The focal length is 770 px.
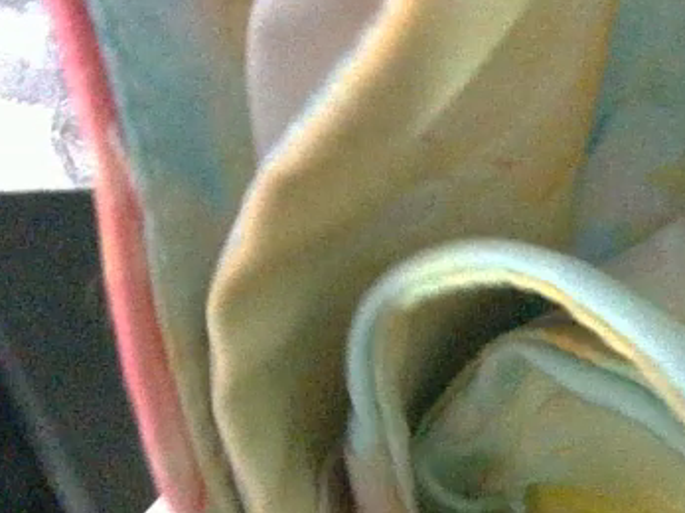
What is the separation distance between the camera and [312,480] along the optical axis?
0.224 feet

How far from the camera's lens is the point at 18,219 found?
0.385 feet

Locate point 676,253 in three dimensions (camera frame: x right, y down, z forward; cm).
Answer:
(4.8, 0.0, 10.6)

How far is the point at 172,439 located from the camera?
0.06 metres

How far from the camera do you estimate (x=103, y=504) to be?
0.12m

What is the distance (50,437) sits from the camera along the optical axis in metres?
0.12

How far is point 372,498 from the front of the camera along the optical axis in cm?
7.0

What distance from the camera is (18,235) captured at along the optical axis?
11.7 cm

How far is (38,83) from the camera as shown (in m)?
0.24

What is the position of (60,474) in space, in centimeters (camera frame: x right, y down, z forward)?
(-4.2, 3.3, 12.1)

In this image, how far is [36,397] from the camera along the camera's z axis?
0.12 metres

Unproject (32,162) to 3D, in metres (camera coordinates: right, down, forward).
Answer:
(-0.103, -0.032, 0.267)
